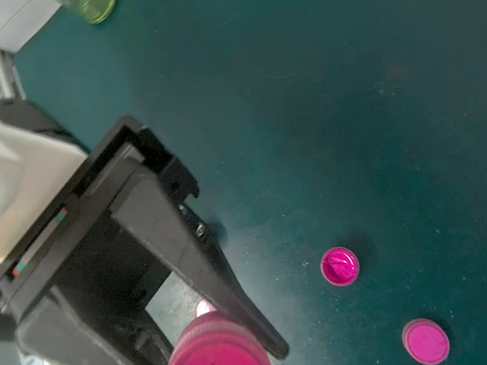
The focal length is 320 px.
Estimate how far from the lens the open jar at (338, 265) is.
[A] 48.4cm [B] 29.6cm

[B] 29.6cm

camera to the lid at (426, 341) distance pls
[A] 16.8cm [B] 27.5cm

[B] 27.5cm

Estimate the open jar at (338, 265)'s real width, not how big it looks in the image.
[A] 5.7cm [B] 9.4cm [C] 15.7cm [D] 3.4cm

[D] 3.4cm

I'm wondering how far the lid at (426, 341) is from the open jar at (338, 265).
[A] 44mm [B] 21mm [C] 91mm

[C] 91mm

